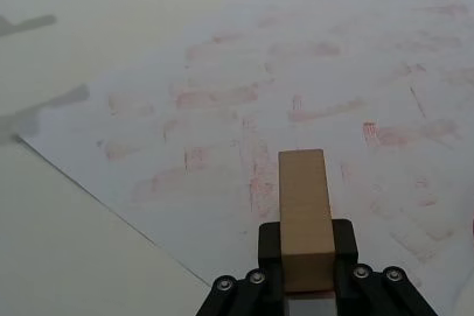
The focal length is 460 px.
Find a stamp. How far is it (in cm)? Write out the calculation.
Location: (305, 205)
Edge pixels: (303, 151), (309, 290)
Span in the image = √((309 − 303)² + (290 − 151)²) = 139 px
True span ≈ 5.3 cm
Depth = focal length × true span ÷ span in the image = 460 × 5.3 ÷ 139 = 17.5 cm
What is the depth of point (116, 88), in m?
0.25
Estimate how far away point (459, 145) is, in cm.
23.4
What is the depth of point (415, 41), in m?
0.29
